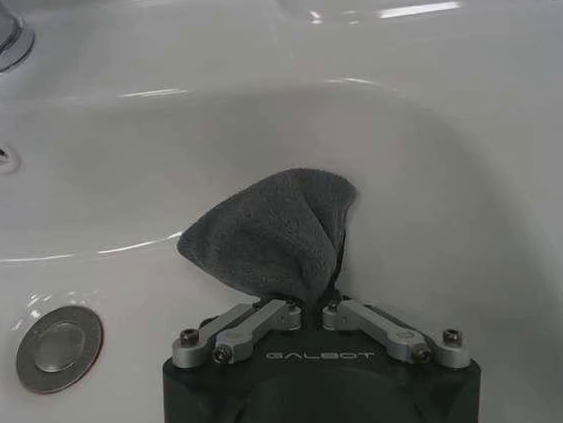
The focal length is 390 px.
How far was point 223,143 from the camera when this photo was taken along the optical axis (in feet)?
0.753

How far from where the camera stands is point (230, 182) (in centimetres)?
24.2

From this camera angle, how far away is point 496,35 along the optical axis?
20.7 cm

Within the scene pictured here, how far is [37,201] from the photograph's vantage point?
262 mm

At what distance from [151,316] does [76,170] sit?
0.366ft

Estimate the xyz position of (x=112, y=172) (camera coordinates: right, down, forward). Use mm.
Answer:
(-106, -25, 246)

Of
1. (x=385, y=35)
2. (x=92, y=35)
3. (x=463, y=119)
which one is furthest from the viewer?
(x=92, y=35)

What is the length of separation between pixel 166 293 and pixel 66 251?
0.268 feet

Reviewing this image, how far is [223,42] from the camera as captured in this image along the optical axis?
0.766 ft

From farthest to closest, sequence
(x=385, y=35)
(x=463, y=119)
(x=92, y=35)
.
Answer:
(x=92, y=35), (x=385, y=35), (x=463, y=119)

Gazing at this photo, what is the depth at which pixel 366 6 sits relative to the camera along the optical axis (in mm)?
225

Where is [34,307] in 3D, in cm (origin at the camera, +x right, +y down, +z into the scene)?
(-18.3, 7.1, 29.0)

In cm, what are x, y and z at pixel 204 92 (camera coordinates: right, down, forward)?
(-4.3, -6.6, 21.7)

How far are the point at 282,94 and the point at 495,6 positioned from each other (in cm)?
13.1

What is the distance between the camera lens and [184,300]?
0.277 metres

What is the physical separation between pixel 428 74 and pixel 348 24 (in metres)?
0.060

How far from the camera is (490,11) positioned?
21.5 cm

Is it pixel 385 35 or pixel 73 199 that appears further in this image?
pixel 73 199

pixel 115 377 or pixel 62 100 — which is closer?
pixel 62 100

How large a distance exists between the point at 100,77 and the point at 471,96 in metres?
0.204

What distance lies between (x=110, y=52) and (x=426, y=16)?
0.619ft

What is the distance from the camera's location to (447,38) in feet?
0.683
